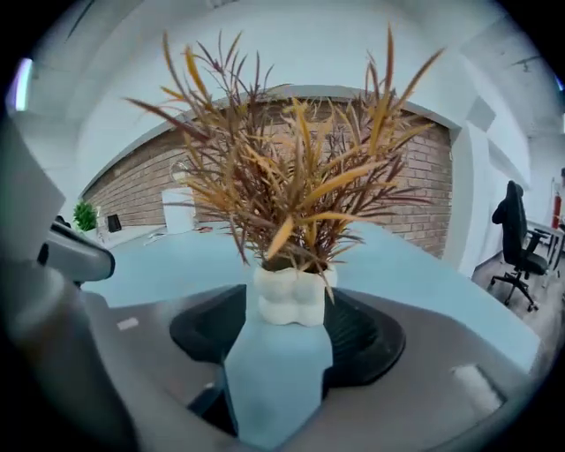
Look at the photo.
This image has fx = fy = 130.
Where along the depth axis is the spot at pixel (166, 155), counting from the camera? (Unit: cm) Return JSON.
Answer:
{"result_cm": 68.2}
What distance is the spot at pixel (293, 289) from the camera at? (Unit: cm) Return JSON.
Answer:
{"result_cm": 11.1}
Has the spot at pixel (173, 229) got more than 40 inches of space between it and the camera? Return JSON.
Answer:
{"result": false}
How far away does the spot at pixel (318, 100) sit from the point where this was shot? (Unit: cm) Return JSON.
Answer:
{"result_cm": 55.6}
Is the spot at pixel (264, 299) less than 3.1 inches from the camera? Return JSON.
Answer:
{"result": false}
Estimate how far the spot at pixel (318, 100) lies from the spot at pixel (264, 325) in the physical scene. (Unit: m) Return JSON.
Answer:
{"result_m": 0.912}
